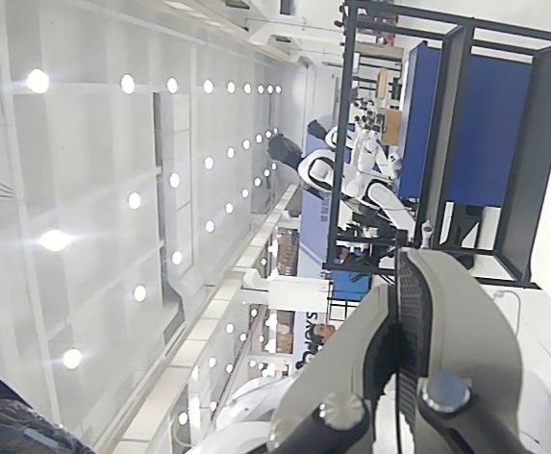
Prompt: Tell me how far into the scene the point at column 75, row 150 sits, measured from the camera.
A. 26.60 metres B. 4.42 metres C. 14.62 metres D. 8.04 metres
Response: B

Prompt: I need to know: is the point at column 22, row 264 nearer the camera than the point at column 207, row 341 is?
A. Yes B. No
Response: A

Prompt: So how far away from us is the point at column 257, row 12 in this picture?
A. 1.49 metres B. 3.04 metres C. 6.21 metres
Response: C

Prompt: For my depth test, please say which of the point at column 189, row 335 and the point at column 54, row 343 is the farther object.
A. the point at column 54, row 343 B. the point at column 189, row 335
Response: B

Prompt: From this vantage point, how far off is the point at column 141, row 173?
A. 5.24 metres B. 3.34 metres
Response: A

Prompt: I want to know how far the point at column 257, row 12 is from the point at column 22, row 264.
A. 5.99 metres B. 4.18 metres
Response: B

